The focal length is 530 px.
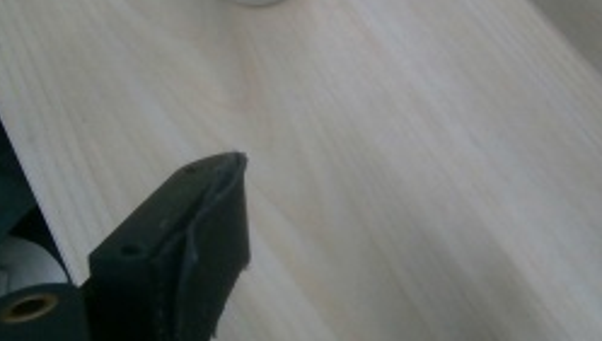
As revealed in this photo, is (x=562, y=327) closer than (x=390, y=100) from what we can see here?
Yes

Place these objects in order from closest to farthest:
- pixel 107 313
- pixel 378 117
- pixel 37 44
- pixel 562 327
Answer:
pixel 107 313 → pixel 562 327 → pixel 378 117 → pixel 37 44

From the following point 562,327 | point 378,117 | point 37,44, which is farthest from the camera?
point 37,44

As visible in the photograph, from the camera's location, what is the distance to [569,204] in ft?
0.454

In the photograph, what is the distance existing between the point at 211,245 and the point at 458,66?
105 millimetres

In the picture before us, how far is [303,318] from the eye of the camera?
142 millimetres

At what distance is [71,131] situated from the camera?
0.170m

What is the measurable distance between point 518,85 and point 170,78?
4.24 inches

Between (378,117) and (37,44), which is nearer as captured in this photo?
(378,117)

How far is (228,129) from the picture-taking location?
0.162m

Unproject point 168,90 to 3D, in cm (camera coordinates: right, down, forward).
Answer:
(-4.0, -2.5, 16.9)

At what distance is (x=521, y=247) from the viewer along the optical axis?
0.451ft

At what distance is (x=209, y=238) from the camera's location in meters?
0.082

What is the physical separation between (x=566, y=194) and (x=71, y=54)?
0.159 m

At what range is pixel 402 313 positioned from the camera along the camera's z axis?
5.42 inches

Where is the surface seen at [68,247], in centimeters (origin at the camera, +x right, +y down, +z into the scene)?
(-6.4, 2.1, 15.8)

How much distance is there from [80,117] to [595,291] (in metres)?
0.158

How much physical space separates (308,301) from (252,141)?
49mm

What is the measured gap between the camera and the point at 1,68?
180 millimetres

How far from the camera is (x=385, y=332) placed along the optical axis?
13.7 centimetres

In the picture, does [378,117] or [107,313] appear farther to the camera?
[378,117]

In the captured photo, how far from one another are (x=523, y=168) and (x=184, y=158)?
0.099m

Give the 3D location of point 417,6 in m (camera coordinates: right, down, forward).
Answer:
(0.038, -0.053, 0.164)
